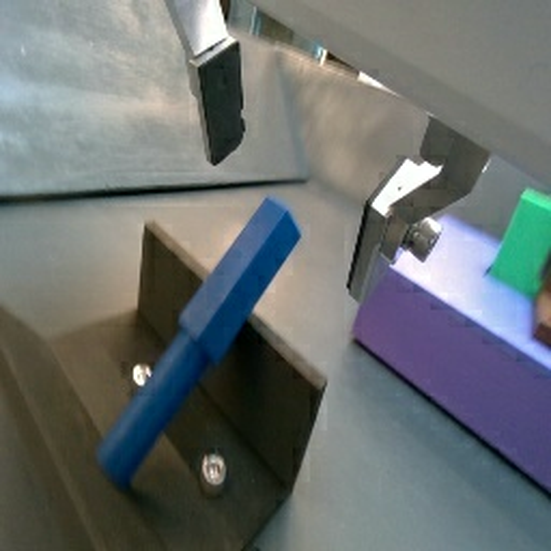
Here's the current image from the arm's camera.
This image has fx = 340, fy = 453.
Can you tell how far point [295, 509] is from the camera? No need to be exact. Approximately 15 cm
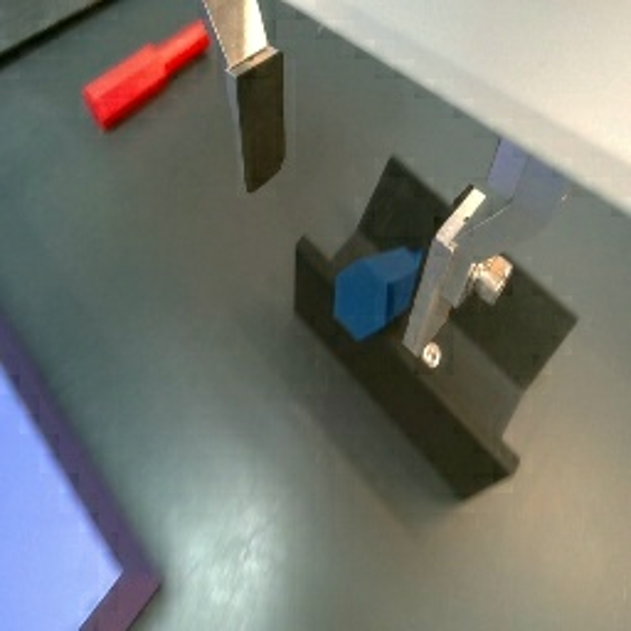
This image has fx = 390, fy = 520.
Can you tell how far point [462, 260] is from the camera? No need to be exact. Approximately 10 cm
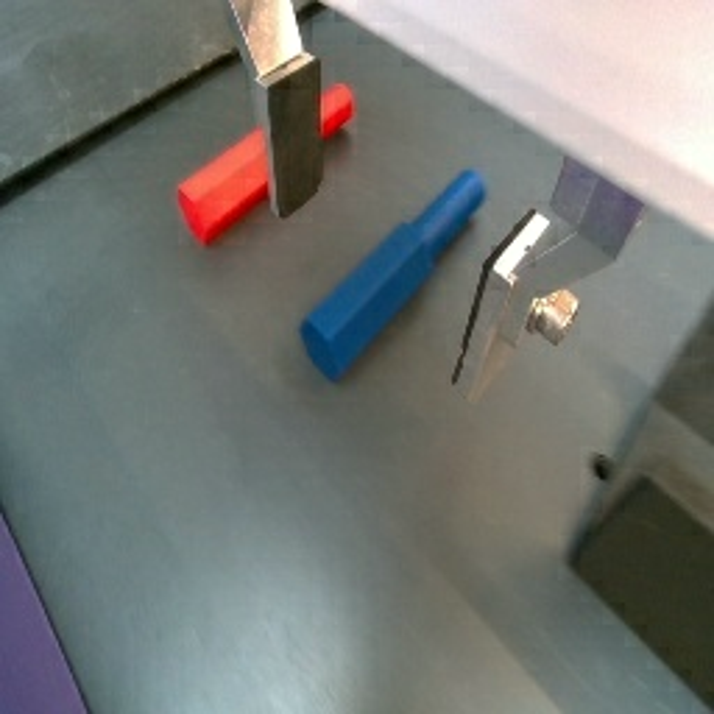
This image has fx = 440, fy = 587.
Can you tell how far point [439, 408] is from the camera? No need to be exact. Approximately 16 cm
